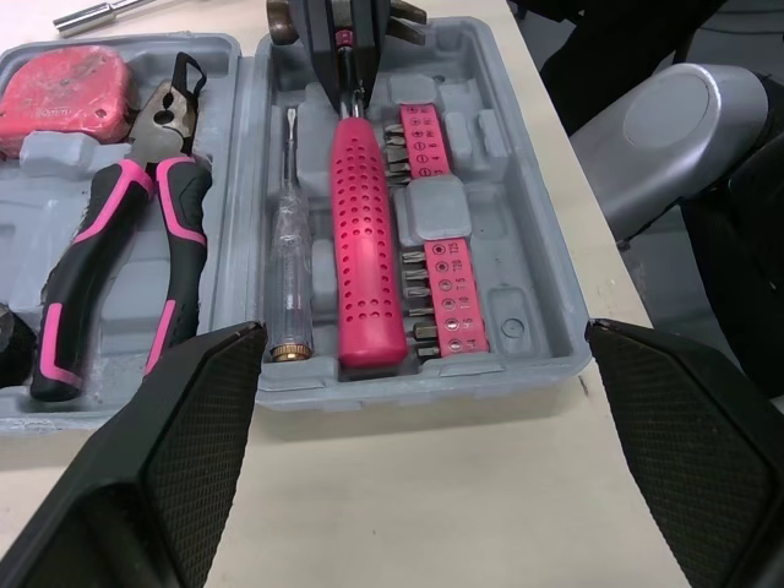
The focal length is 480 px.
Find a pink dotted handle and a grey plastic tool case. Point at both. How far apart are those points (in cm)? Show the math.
Pink dotted handle: at (369, 312), depth: about 16.7 cm
Grey plastic tool case: at (534, 315), depth: about 17.7 cm
Difference across the image: about 6.0 cm
Depth difference = 17.7 - 16.7 = 1.0 cm
Straight-line distance = sqrt(difference across the image^2 + depth difference^2) = sqrt(6.0^2 + 1.0^2) = 6.1 cm
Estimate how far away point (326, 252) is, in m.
0.191
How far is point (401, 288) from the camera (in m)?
0.183
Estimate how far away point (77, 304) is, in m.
0.175
